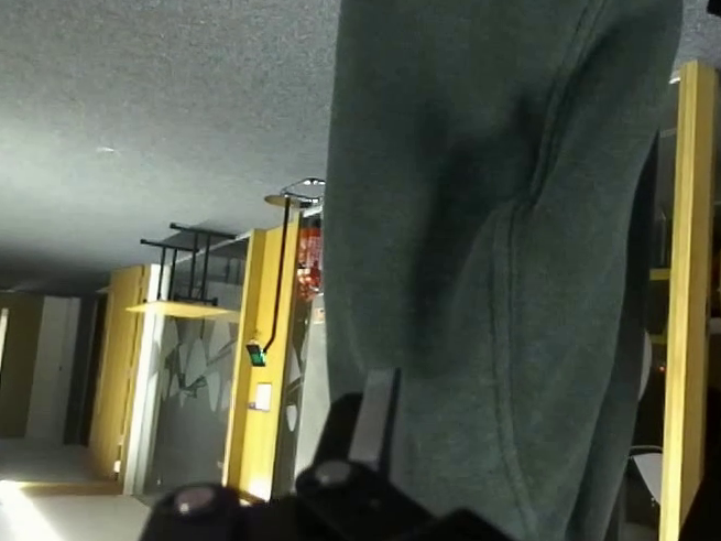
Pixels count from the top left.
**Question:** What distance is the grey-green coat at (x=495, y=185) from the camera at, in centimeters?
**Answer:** 21.0 centimetres

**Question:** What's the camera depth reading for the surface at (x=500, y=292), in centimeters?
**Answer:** 20.1 centimetres

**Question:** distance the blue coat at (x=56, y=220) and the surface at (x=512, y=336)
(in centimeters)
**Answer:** not in view

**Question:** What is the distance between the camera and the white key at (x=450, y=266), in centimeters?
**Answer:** no white key in this image

